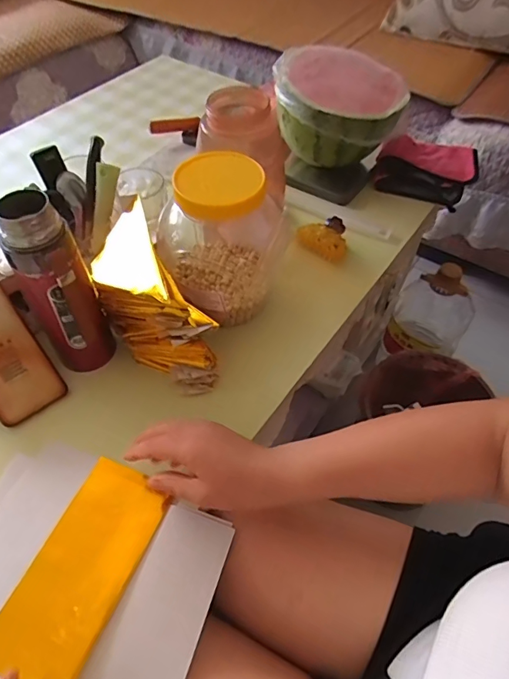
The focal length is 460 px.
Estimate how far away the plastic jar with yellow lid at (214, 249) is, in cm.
54.0
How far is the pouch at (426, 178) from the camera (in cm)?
76.4
